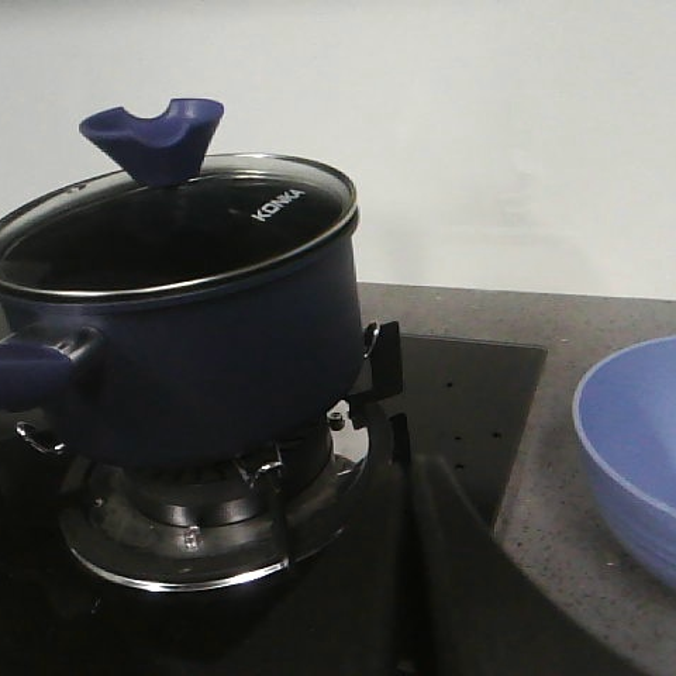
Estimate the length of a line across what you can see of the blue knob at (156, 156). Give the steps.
Physical size ≈ 2.9 cm
Edges: (151, 119), (161, 186)
Size in the image = √((161 − 151)² + (186 − 119)²) = 68 px
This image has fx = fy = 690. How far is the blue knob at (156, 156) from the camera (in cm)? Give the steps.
Depth = focal length × physical size / size in the image = 690 × 2.9 / 68 = 29.4 cm
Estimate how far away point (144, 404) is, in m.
0.281
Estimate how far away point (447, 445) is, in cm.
39.7
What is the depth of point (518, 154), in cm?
54.2
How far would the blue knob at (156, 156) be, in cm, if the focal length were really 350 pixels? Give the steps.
Depth = focal length × physical size / size in the image = 350 × 2.9 / 68 = 14.9 cm
